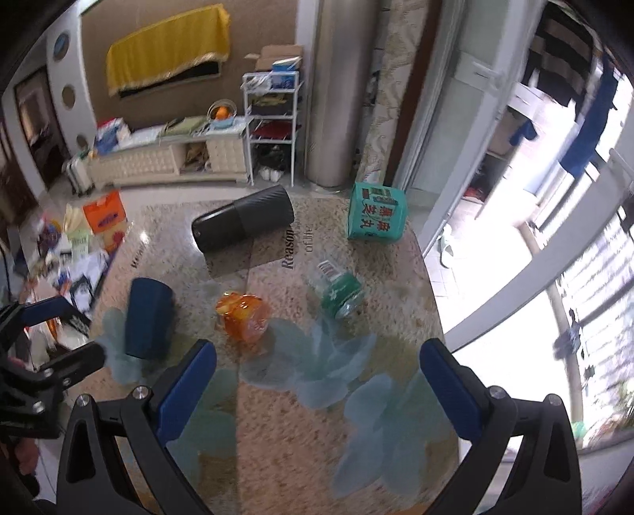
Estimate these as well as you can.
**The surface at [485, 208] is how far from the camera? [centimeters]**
154.5

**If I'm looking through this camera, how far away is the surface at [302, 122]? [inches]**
55.1

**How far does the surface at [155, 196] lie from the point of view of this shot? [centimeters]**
157.2

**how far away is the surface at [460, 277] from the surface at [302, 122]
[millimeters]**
1452

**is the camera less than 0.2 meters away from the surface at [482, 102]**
Nope.

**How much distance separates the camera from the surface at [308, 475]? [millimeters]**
235

